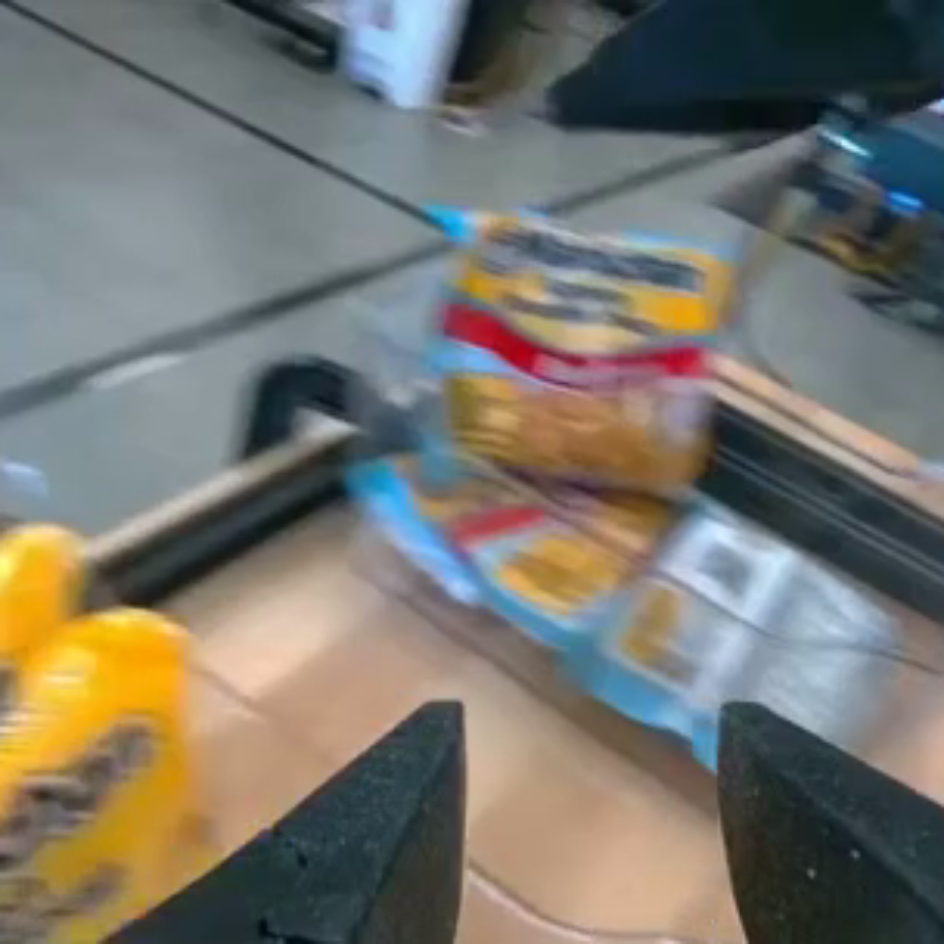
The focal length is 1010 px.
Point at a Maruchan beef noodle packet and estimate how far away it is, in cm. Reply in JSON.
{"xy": [579, 312], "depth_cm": 40.5}
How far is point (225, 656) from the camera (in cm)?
36.3
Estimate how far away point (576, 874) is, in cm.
33.2
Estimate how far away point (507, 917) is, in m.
0.31
